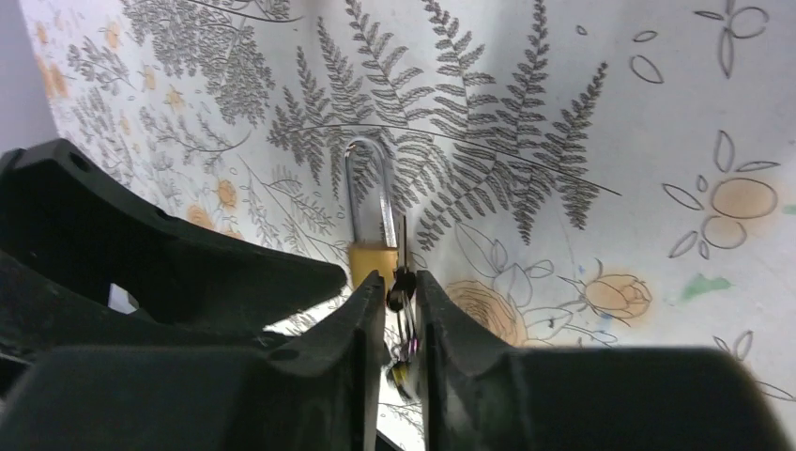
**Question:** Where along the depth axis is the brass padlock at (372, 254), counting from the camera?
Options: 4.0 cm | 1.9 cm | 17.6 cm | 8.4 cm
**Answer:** 17.6 cm

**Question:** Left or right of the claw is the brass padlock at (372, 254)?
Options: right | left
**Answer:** left

